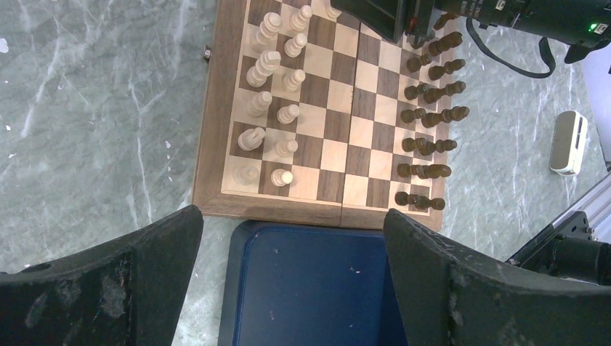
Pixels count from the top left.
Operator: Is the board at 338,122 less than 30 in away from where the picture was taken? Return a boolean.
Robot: True
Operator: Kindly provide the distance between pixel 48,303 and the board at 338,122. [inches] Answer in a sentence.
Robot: As the crow flies, pixel 48,303 to the board at 338,122 is 11.3 in.
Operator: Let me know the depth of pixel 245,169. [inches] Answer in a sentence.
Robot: By my estimate, pixel 245,169 is 10.0 in from the camera.
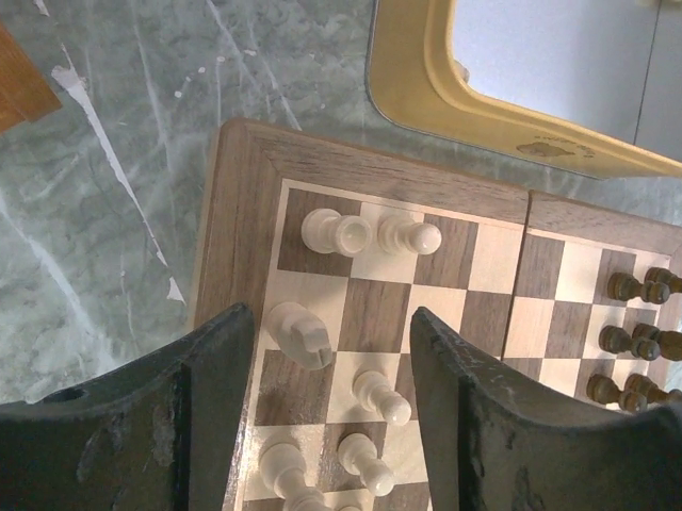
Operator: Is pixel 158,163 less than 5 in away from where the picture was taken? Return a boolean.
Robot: False
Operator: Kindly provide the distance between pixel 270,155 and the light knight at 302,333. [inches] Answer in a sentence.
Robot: As the crow flies, pixel 270,155 to the light knight at 302,333 is 2.5 in.
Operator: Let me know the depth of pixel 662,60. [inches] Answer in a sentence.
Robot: By my estimate, pixel 662,60 is 10.5 in from the camera.
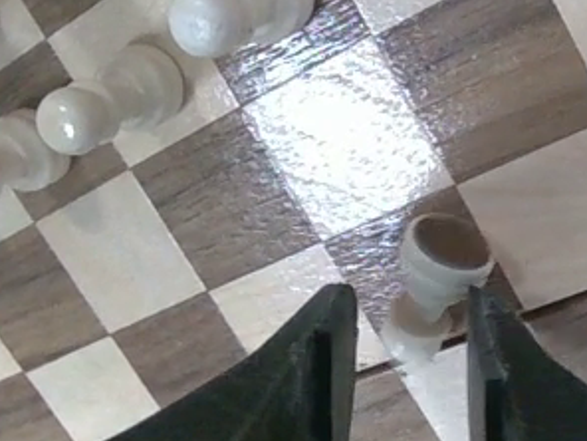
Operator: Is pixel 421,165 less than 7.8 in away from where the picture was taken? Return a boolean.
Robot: True
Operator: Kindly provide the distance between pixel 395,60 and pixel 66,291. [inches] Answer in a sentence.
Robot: As the crow flies, pixel 395,60 to pixel 66,291 is 3.9 in.
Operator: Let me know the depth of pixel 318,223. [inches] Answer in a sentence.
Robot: By my estimate, pixel 318,223 is 6.6 in from the camera.
